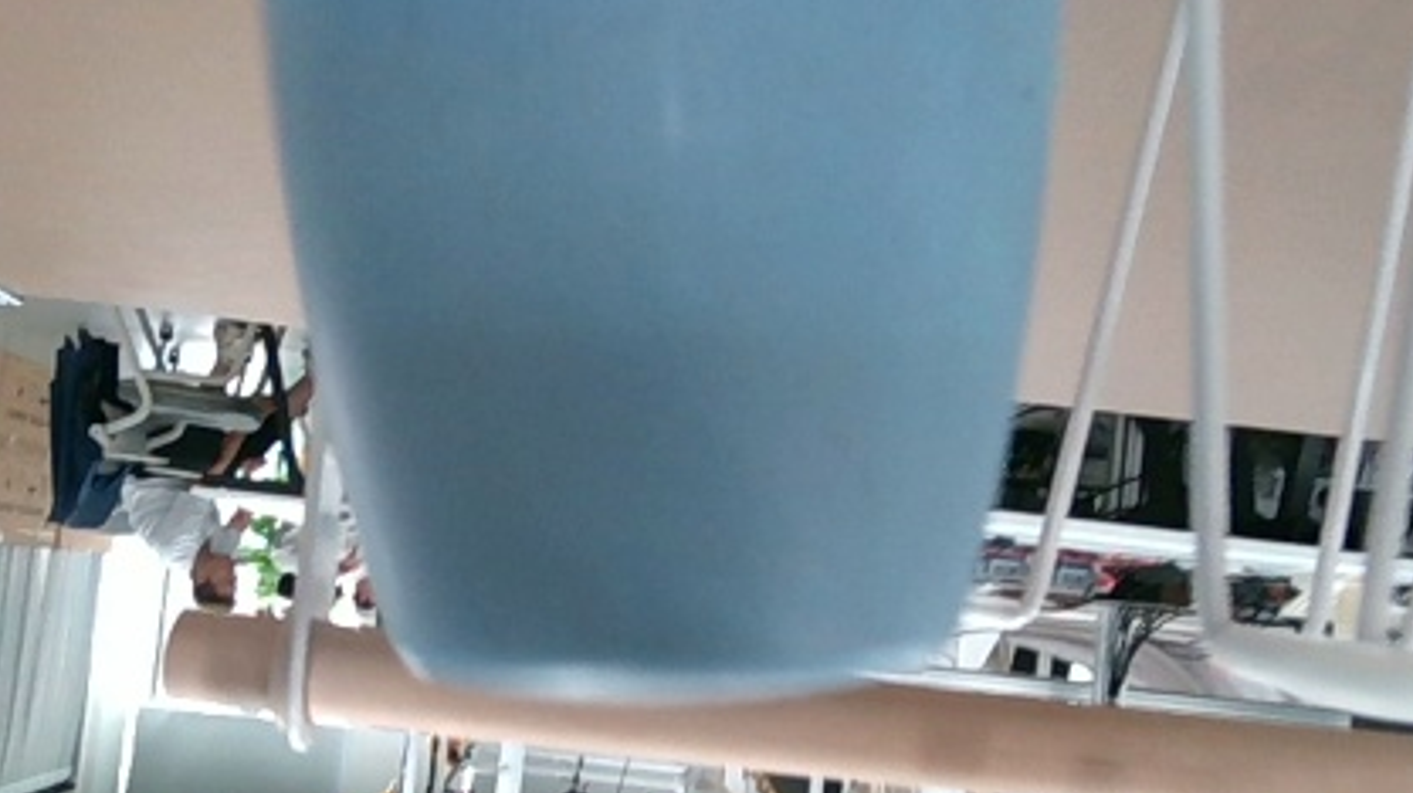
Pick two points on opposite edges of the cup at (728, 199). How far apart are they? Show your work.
Real size ≈ 7.7 cm
Edge pixels: (289, 199), (1041, 199)
Size in the image = 1041 − 289 = 752 px
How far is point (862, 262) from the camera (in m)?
0.123
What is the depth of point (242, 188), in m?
0.559
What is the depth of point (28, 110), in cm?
48.4
